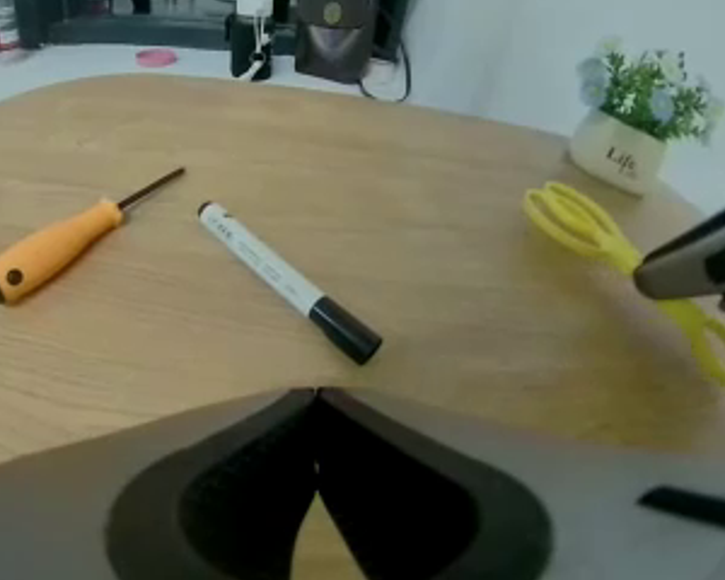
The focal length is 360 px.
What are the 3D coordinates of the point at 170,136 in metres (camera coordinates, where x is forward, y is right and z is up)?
(0.291, -0.180, 0.140)

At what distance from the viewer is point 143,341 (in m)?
0.17

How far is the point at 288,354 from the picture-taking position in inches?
7.27

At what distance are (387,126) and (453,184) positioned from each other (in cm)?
12.1

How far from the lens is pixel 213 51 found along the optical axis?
0.67m

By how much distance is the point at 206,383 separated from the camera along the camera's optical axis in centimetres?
16.4

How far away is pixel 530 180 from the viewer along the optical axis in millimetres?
377

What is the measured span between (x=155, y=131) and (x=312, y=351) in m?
0.27

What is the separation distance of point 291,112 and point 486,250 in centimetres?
26.1

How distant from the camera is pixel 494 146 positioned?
16.48 inches

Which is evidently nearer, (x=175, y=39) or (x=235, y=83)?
(x=235, y=83)

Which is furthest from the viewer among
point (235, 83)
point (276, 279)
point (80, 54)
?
point (80, 54)

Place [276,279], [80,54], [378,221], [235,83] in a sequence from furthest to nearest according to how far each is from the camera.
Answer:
[80,54] → [235,83] → [378,221] → [276,279]

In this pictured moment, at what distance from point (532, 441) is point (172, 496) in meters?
0.07

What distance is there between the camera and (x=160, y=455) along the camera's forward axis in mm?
65

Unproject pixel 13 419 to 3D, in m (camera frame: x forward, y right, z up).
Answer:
(0.122, -0.150, -0.068)

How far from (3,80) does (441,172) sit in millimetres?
861

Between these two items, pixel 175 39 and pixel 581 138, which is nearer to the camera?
pixel 581 138

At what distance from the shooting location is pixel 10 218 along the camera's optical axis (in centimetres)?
18.5

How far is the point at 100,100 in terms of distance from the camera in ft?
1.03

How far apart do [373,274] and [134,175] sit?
0.20 metres

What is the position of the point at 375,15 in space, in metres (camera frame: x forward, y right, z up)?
(0.586, 0.042, 0.528)

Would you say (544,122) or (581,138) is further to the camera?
(544,122)
